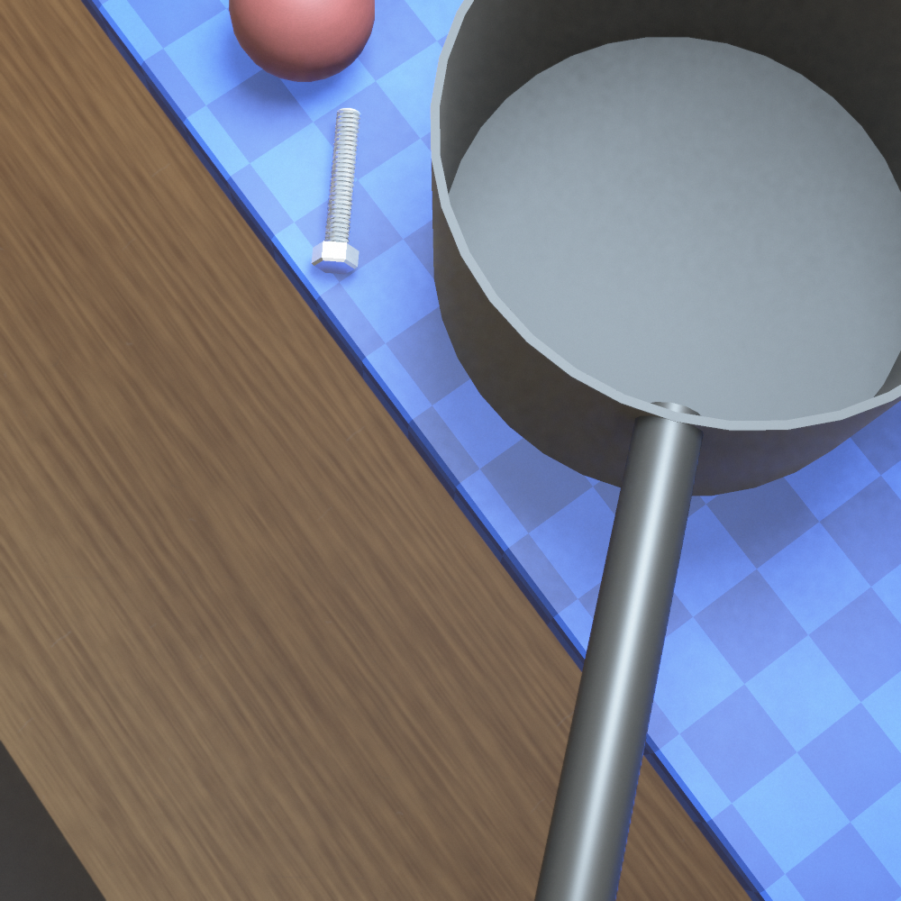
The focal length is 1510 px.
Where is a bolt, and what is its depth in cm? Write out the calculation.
Location: (341, 198)
Edge pixels: (333, 272), (348, 108)
Span in pixels = √((348 - 333)² + (272 - 108)²) = 165 px
Actual span ≈ 6.7 cm
Distance from the camera = focal length · actual span / span in pixels = 1510 · 6.7 / 165 = 61.3 cm
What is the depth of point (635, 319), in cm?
59.0
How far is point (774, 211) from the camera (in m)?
0.60
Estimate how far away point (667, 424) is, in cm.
46.5
